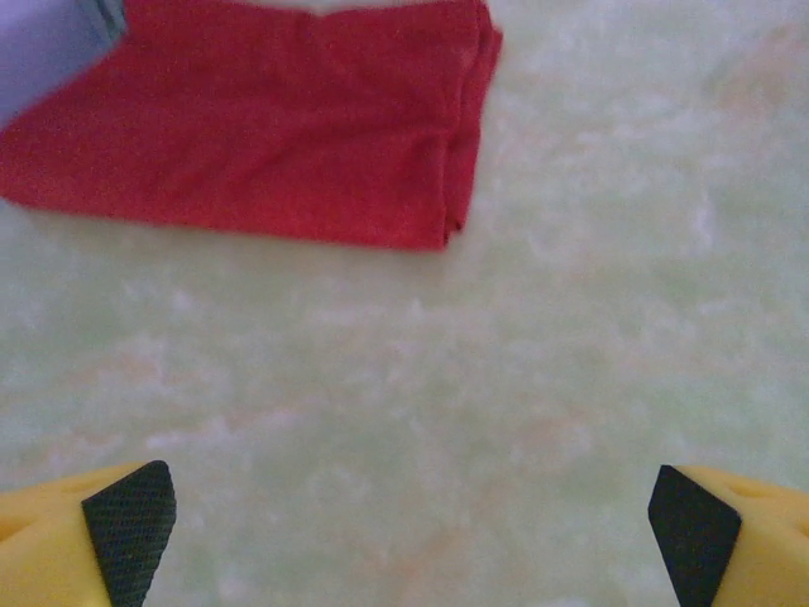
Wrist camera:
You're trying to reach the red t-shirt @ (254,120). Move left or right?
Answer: Left.
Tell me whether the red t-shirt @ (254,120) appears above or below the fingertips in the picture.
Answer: Above.
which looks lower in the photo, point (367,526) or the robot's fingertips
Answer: Point (367,526).
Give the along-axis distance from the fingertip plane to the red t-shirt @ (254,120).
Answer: Roughly 0.217 m.
